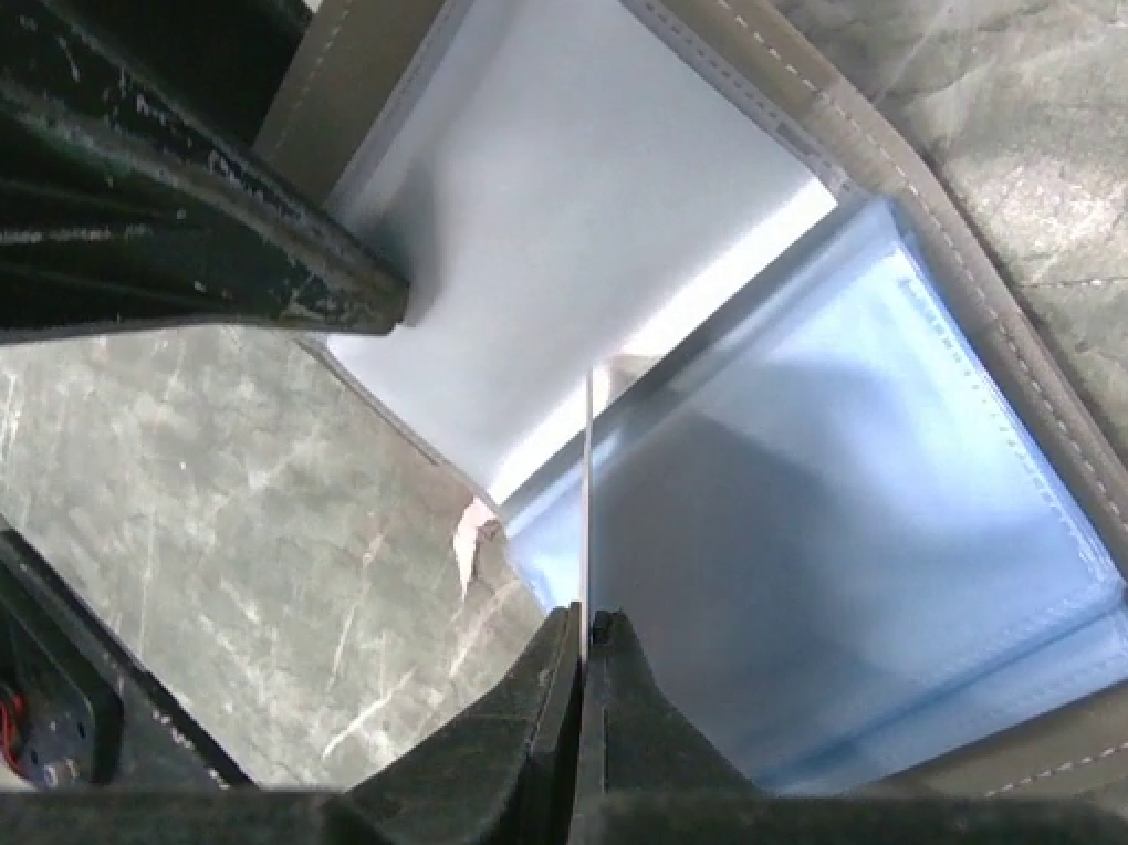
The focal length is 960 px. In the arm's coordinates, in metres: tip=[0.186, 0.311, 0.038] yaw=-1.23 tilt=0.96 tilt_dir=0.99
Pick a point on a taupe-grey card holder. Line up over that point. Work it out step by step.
Taupe-grey card holder: pixel (724, 82)
Spot straight below the gripper: (658, 610)
Gap right in the image ≈ 0.019 m
Gap up in the image ≈ 0.079 m
Image right, in the arm's axes = (cos(yaw), sin(yaw)) = (cos(-1.23), sin(-1.23)) = (0.334, -0.942)
Image up, in the arm's axes = (-sin(yaw), cos(yaw)) = (0.942, 0.334)
Move = gap right × image right + gap up × image up = 0.019 × (0.334, -0.942) + 0.079 × (0.942, 0.334) = (0.081, 0.008) m
Goal = tip + move = (0.186, 0.311) + (0.081, 0.008) = (0.267, 0.319) m
Length of the move = √(0.081² + 0.008²) = 0.081 m
Lined up before moving (within 0.02 m)? 0.081 ≥ 0.02, so no
